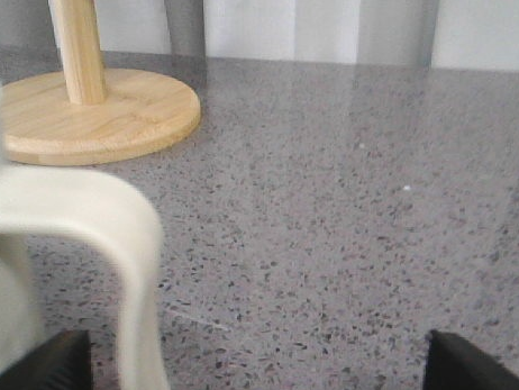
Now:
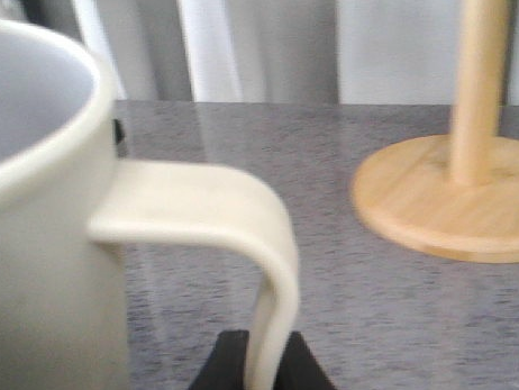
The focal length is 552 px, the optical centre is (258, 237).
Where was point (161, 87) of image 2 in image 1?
out of view
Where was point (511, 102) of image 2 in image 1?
[206, 55]
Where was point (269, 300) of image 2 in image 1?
moved
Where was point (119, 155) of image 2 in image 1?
out of view
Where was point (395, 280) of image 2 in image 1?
out of view
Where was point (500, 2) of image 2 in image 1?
out of view
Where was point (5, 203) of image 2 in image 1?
out of view
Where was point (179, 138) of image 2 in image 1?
out of view
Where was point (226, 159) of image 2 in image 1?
out of view
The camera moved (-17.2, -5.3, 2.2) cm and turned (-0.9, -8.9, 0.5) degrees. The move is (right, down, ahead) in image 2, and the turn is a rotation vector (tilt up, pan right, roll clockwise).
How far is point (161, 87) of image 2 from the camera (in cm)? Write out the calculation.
Match in image 1: out of view, so can't triangulate
Estimated depth ≈ 53.6 cm
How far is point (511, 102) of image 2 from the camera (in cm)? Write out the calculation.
Match in image 1: (206, 55)
Lens distortion: small
Corrected for the turn = (206, 55) rotated by (0.9, 8.9, -0.5) degrees = (290, 46)
Shift in x = 290 - 511 = -221 px
Pixels from centre = 290 - 258 = 32 px
Depth = (focal length · move right - pixels from centre · move ahead) / shift = (552 · (-17.2) - 32 · 2.2) / (-221) = (-9494.4 - 70.4) / (-221) = -9564.8 / (-221) = 43.3 cm
